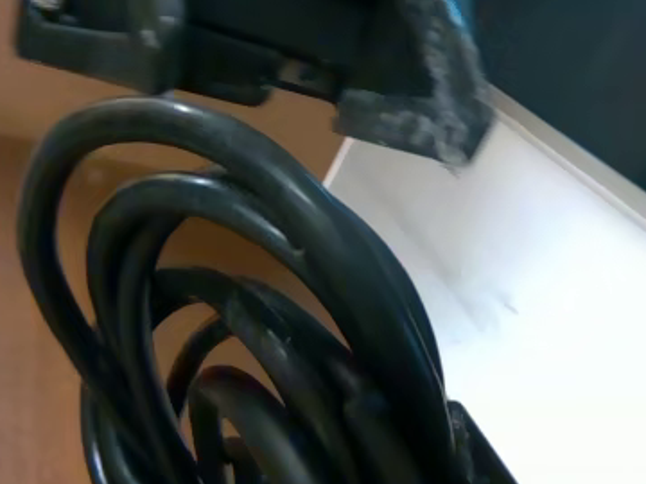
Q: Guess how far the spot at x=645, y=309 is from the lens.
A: Estimated at 60.9 cm.
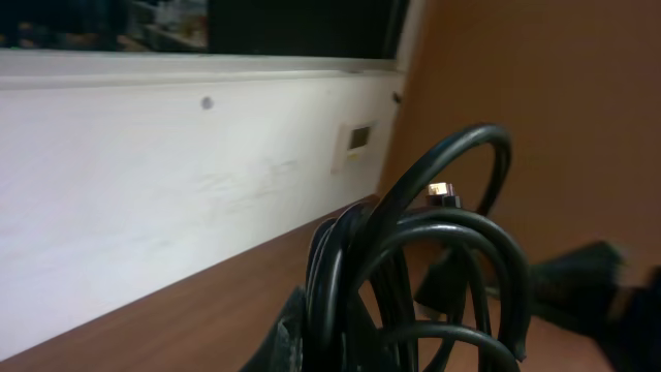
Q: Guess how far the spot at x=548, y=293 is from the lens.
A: Estimated at 22.3 cm.
